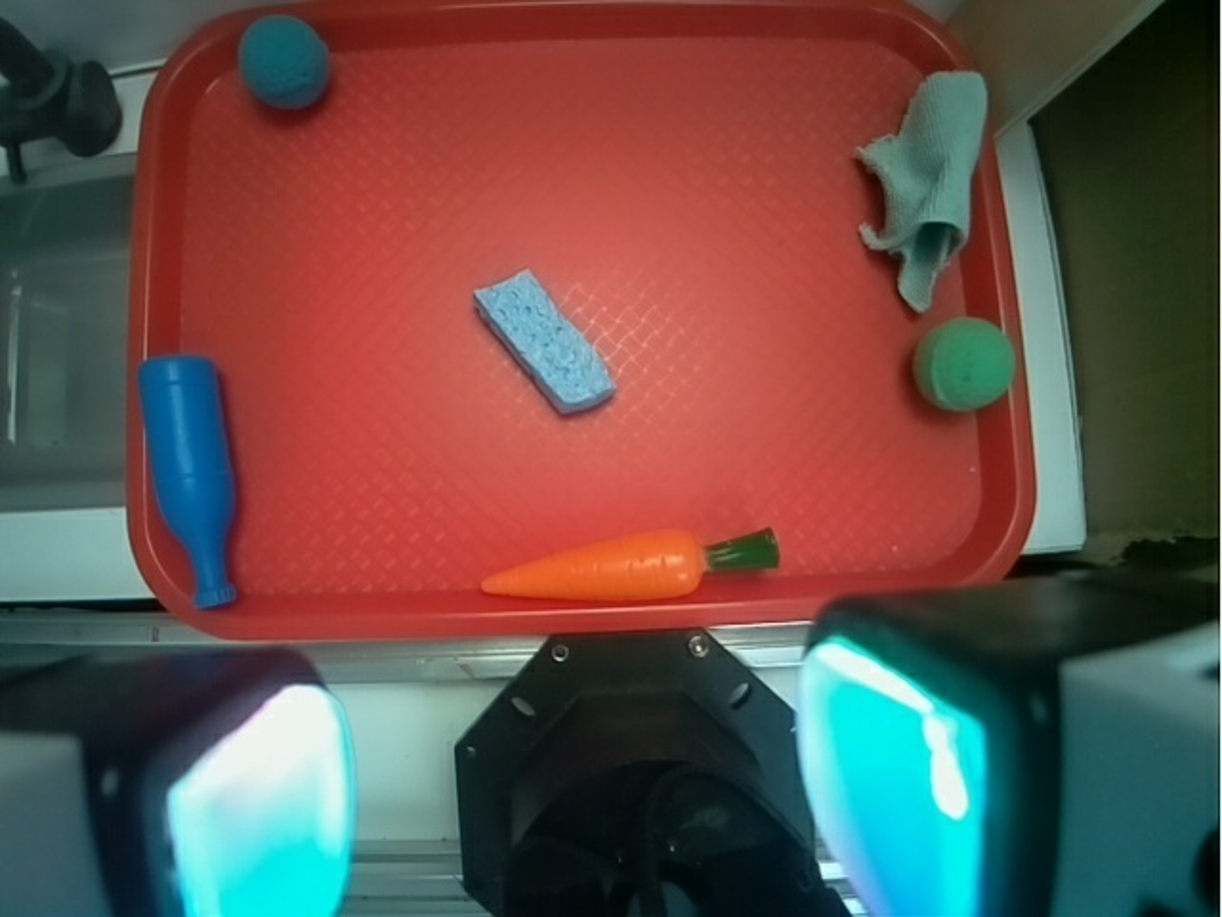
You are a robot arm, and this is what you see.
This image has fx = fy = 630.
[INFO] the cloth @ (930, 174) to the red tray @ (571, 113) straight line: 6.6 in.
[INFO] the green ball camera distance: 10.5 in.
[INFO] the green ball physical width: 1.6 in.
